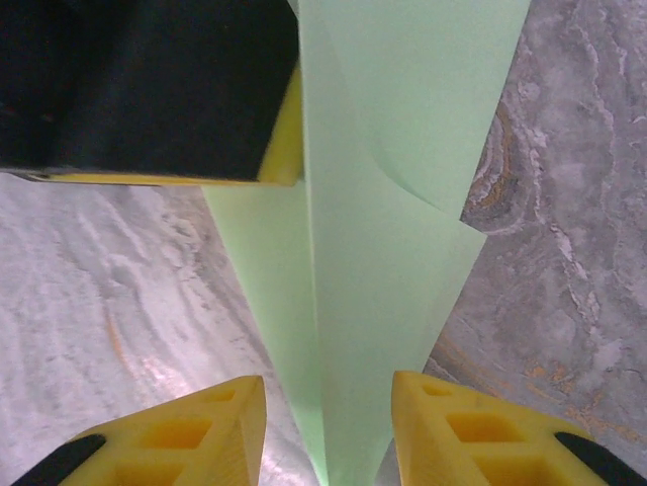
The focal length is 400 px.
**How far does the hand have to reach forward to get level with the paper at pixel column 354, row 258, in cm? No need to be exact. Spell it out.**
Four centimetres

